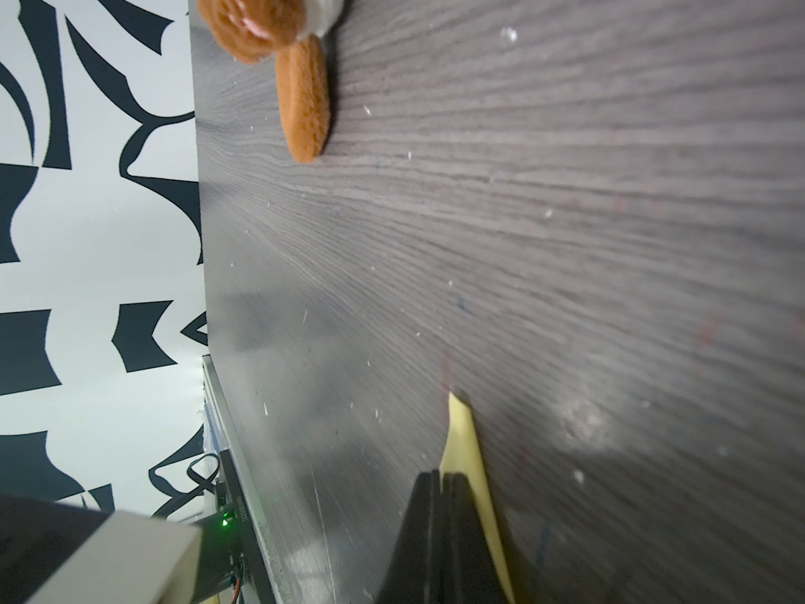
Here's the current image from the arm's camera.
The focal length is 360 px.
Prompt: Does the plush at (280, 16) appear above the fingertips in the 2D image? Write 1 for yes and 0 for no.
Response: 1

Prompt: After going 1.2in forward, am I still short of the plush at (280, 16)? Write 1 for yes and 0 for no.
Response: 1

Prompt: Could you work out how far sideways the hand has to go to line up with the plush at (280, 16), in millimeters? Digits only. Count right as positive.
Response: -55

